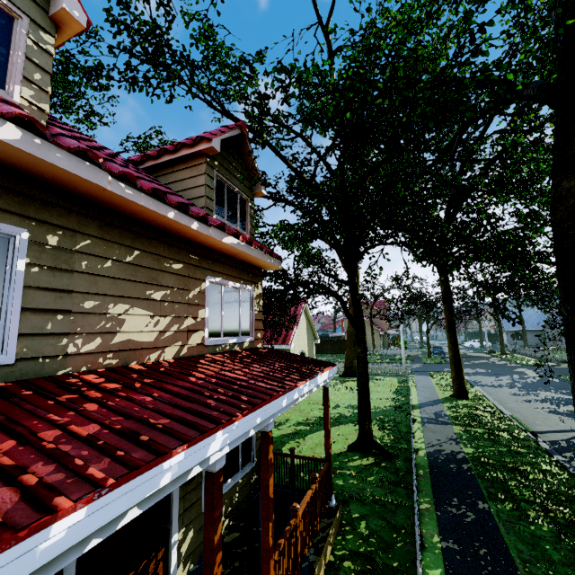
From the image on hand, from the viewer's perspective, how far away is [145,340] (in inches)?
172

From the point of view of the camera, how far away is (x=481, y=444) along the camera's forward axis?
1084cm

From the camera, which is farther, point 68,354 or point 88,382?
point 68,354

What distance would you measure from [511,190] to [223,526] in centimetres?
2235

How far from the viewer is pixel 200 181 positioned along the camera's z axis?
241 inches

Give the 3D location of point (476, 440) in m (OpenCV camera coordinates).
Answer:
(7.42, 6.01, 11.27)

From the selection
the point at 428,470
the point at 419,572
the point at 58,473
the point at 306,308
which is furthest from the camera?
the point at 306,308

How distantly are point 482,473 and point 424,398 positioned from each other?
9623mm

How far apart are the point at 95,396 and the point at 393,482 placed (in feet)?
27.7

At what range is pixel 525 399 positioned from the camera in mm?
17609

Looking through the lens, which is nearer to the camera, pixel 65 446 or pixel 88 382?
pixel 65 446

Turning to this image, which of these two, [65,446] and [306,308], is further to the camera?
[306,308]

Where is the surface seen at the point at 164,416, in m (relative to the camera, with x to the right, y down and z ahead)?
(-1.16, 1.22, 2.72)

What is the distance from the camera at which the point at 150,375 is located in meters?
3.76

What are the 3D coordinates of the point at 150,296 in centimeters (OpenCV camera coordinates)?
(-216, 15, 453)

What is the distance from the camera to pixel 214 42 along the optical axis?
2128 cm

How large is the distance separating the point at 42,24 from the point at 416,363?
39.5m

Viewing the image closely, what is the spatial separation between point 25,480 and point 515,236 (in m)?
17.2

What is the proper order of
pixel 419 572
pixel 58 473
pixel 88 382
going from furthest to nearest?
pixel 419 572
pixel 88 382
pixel 58 473

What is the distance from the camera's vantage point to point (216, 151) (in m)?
6.12

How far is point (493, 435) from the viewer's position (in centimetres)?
1185

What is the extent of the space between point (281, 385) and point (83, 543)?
294 centimetres

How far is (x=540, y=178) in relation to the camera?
1670cm
